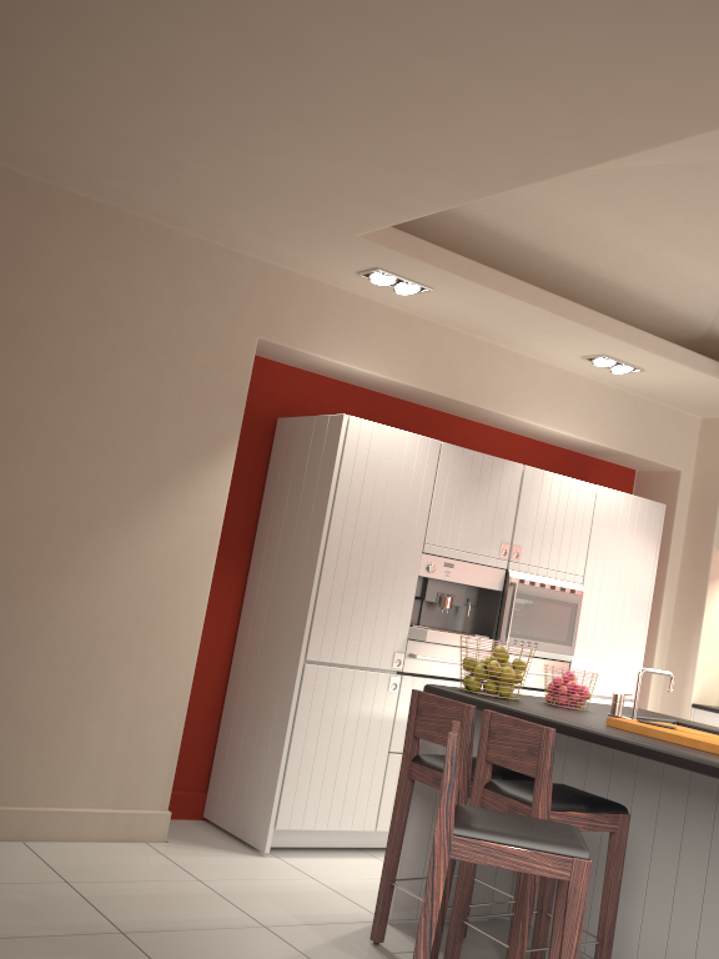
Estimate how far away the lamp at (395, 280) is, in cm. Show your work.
Edge pixels: (359, 274), (430, 290)
Physical size ≈ 38.1 cm
Size in pixels = √((430 − 359)² + (290 − 274)²) = 73 px
Focal length ≈ 1110 px
Distance from the camera = focal length × physical size / size in pixels = 1110 × 38.1 / 73 = 579.3 cm
